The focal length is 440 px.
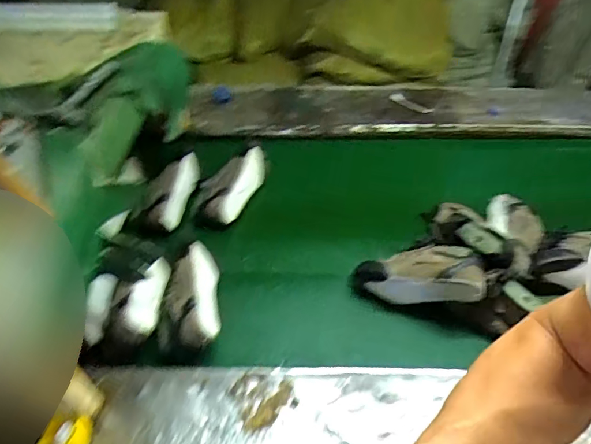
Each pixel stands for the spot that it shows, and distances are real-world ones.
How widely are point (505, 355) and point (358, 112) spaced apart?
3.838 feet

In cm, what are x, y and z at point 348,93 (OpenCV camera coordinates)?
(16.6, -39.9, 138.4)

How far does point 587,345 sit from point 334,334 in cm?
67.6

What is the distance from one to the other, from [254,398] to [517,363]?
537mm

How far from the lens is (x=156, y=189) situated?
3.576ft

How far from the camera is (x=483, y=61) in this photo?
2098 millimetres

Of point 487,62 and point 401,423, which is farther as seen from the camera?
point 487,62

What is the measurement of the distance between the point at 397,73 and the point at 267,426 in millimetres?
1637

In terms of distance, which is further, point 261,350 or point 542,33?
point 542,33

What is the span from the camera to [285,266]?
40.52 inches

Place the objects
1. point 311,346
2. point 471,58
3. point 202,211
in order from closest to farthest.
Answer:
point 311,346
point 202,211
point 471,58

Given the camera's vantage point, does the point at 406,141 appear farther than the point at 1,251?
Yes

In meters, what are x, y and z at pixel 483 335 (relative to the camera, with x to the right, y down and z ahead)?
(0.393, 0.236, 0.929)

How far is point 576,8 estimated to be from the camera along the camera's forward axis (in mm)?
1615

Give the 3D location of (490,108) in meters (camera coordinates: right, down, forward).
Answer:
(0.604, -0.351, 1.372)

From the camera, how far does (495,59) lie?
209.3 cm

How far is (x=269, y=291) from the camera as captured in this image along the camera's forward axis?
3.227 feet

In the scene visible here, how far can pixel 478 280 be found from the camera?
85.7cm

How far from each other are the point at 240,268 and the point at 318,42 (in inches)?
51.03

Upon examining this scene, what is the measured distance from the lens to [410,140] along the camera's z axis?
131.6 cm

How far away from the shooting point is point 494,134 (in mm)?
1321

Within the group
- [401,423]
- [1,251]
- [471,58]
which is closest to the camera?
[1,251]

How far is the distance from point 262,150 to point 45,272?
2.186 feet
